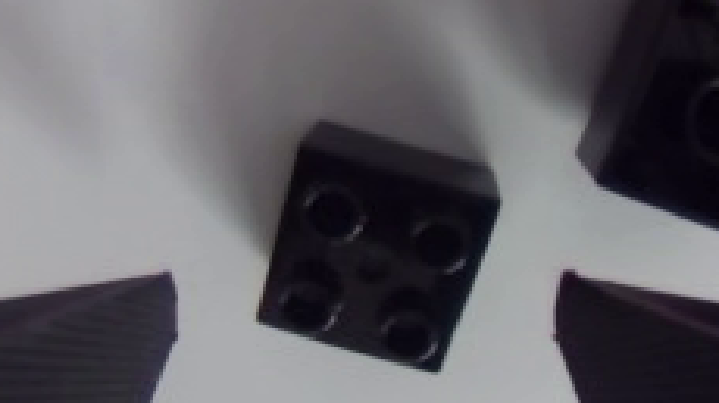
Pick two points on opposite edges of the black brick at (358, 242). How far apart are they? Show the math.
True size: about 3.2 cm
Edge pixels: (279, 219), (477, 277)
Size in pixels = sqrt((477 - 279)^2 + (277 - 219)^2) = 206 px
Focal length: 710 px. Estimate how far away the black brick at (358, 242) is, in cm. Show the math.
Distance = focal length * true size / size in pixels = 710 * 3.2 / 206 = 11.0 cm
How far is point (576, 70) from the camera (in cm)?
11.8
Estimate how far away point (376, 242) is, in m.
0.107
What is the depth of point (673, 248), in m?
0.121
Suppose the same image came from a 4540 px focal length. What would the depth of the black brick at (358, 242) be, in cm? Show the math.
Distance = focal length * true size / size in pixels = 4540 * 3.2 / 206 = 70.5 cm
